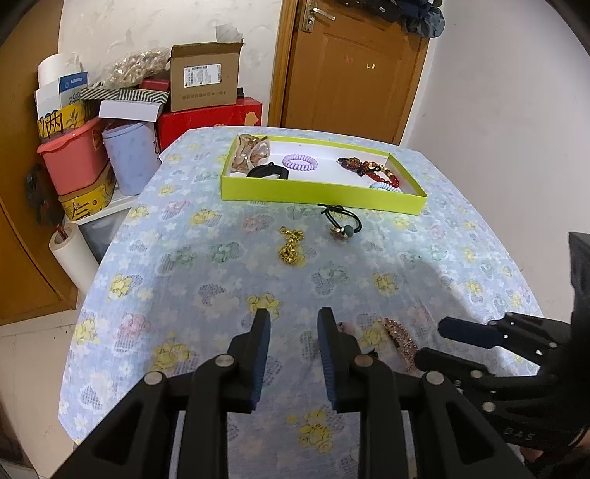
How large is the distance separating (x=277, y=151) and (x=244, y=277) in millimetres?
264

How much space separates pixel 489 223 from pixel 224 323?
1.445m

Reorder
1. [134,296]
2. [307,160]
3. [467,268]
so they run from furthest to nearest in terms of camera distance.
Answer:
1. [307,160]
2. [467,268]
3. [134,296]

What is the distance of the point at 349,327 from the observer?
7.06 inches

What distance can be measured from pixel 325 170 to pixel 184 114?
24.87 inches

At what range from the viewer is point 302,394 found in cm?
13.6

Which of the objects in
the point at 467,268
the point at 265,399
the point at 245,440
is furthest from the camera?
the point at 467,268

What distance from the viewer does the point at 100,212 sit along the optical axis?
616 millimetres

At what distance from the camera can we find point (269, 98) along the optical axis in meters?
0.948

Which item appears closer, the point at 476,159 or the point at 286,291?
the point at 286,291

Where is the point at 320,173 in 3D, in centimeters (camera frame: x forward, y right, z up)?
(36.0, 4.0, 10.3)

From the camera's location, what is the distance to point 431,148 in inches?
50.56

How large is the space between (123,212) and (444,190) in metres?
0.949

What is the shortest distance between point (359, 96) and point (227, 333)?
1.296m

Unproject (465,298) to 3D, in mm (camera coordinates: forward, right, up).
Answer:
(216, 196, -64)

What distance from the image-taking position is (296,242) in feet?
0.795

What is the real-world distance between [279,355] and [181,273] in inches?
4.40

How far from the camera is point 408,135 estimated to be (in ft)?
4.605

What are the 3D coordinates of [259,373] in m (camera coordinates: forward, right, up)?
(0.079, -0.013, -0.050)

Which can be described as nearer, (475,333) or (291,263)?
(475,333)

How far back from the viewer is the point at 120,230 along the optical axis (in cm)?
22.0

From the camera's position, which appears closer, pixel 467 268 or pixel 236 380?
pixel 236 380

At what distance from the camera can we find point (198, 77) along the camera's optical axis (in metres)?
0.632
